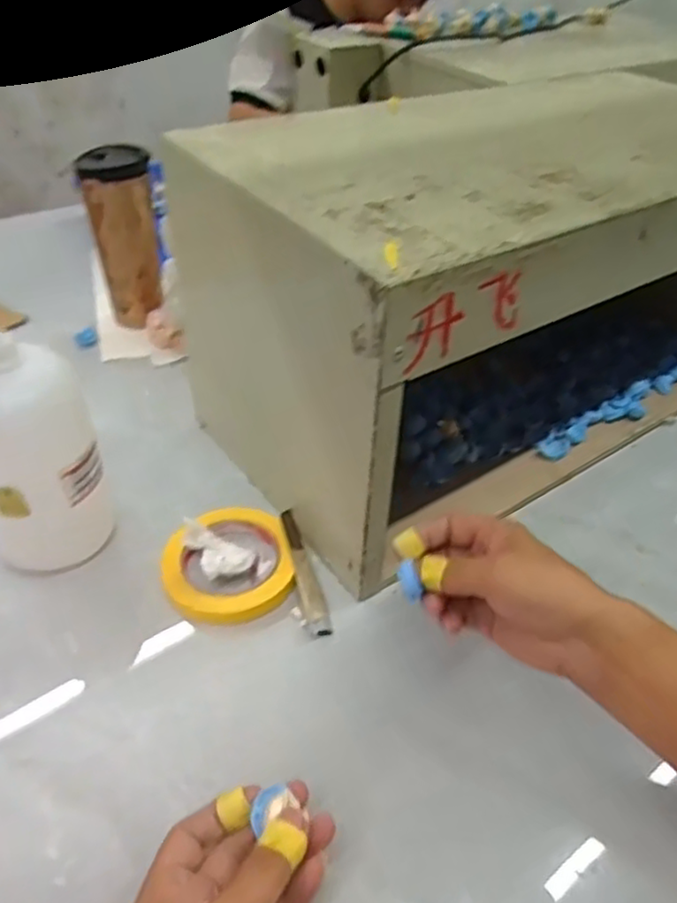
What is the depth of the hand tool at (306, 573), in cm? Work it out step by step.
Edge pixels: (289, 509), (321, 636)
Real size across the line of sight ≈ 10.8 cm
Size in pixels = √((321 - 289)² + (636 - 509)²) = 131 px
Focal length ≈ 680 px
Distance = focal length × real size / size in pixels = 680 × 10.8 / 131 = 56.1 cm
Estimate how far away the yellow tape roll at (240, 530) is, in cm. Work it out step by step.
Edge pixels: (159, 566), (294, 566)
Real size across the line of sight ≈ 11.0 cm
Size in pixels = 294 - 159 = 135 px
Distance = focal length × real size / size in pixels = 680 × 11.0 / 135 = 55.4 cm
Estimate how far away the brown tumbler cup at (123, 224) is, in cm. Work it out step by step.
Edge pixels: (109, 144), (131, 328)
Real size across the line of sight ≈ 20.9 cm
Size in pixels = √((131 - 109)² + (328 - 144)²) = 185 px
Distance = focal length × real size / size in pixels = 680 × 20.9 / 185 = 76.8 cm
